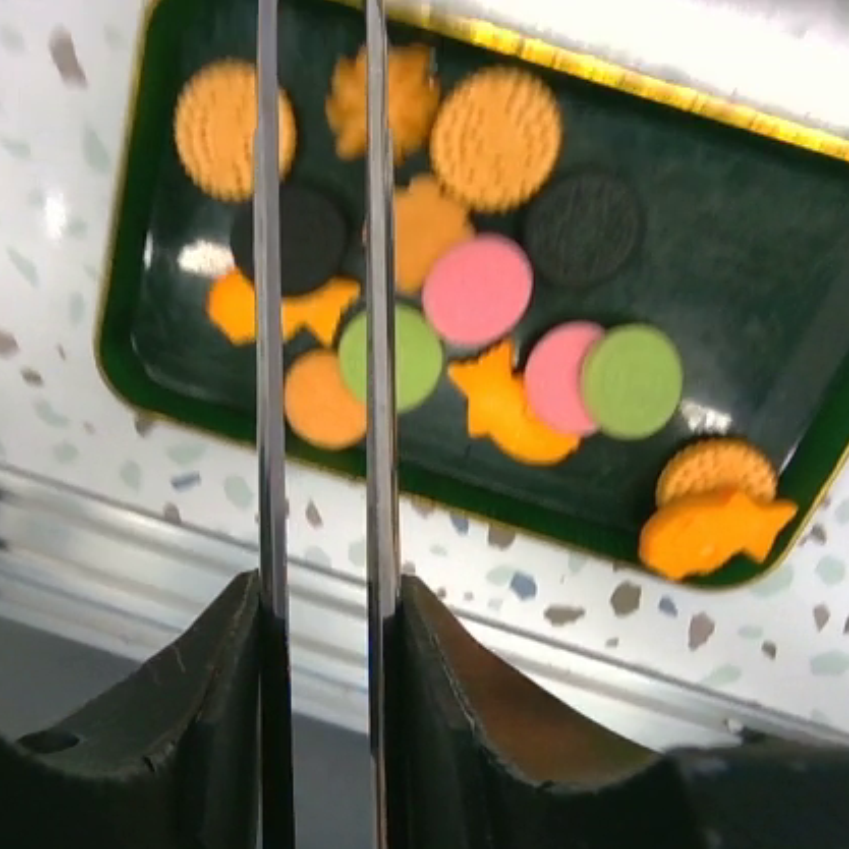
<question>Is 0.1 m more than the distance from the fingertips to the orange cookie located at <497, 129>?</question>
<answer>Nope.</answer>
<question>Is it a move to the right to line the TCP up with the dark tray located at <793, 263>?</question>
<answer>Yep.</answer>
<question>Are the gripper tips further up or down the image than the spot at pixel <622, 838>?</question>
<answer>Up.</answer>
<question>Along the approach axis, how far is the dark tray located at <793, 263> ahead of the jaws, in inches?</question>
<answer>7.5 in.</answer>
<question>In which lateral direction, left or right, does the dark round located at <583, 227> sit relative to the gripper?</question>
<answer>Right.</answer>
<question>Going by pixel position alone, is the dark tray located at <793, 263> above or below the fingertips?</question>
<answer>Above.</answer>
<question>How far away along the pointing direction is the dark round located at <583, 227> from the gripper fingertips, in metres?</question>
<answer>0.192 m.</answer>
